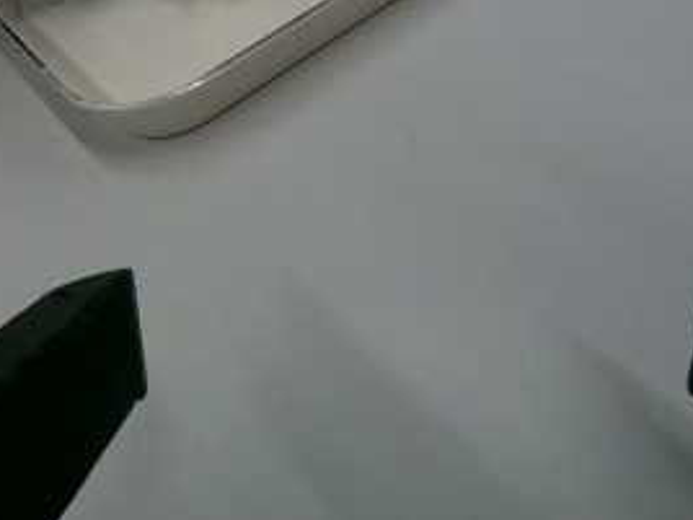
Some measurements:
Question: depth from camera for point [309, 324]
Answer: Around 5.1 in.

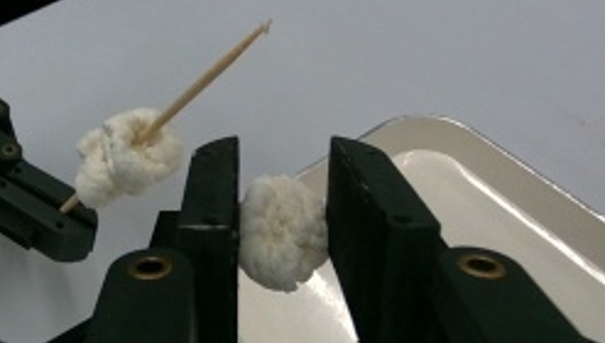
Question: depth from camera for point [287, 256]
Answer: Around 3.6 in.

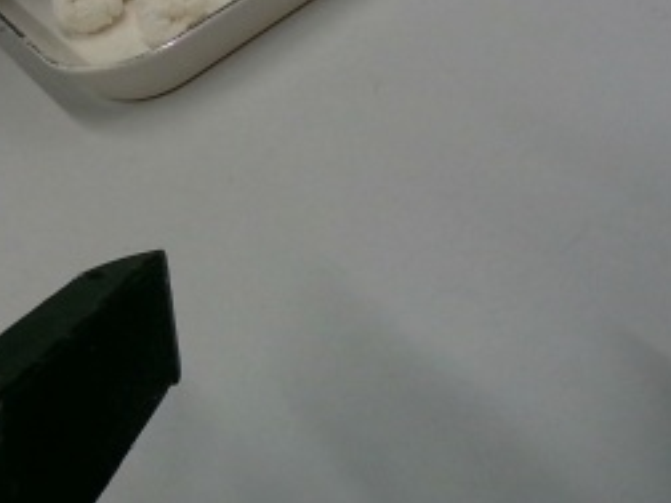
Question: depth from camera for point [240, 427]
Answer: Around 4.7 in.

